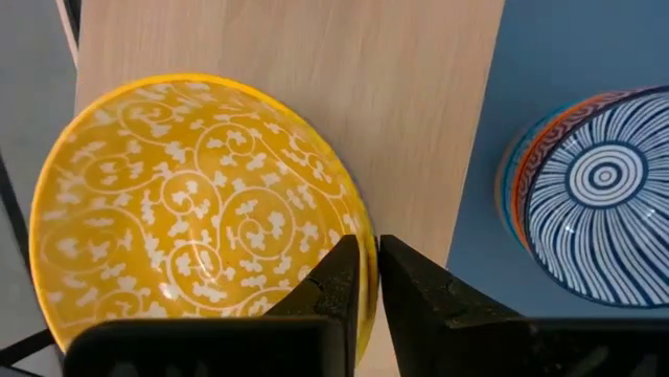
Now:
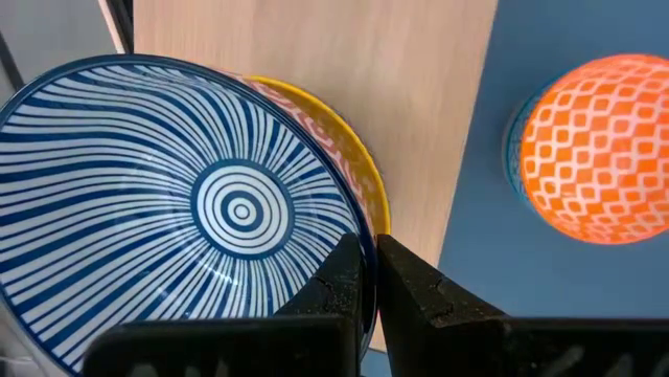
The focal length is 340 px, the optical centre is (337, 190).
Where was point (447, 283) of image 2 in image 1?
on the gripper
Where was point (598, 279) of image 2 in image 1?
hidden
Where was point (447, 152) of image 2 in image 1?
[443, 185]
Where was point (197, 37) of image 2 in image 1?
[154, 39]
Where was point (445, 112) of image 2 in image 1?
[441, 138]
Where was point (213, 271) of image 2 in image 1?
hidden
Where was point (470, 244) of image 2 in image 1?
hidden
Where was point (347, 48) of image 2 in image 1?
[330, 61]
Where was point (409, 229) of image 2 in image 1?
hidden
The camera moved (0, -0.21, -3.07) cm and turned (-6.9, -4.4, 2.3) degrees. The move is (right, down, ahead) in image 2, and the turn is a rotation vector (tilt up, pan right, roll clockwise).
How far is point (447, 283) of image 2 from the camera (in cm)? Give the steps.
Same point in image 1: it moves with the camera, so can't triangulate
Depth by eye ≈ 7.2 cm
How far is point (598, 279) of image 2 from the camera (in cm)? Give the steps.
Same point in image 1: hidden, so can't triangulate
Depth by eye ≈ 32.1 cm
